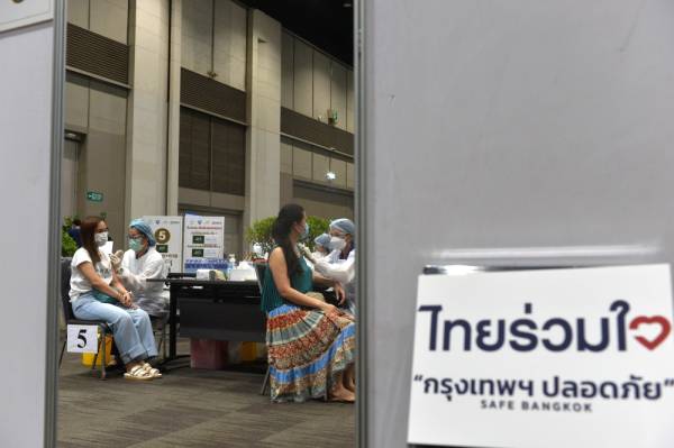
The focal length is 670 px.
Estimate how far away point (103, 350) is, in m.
5.58
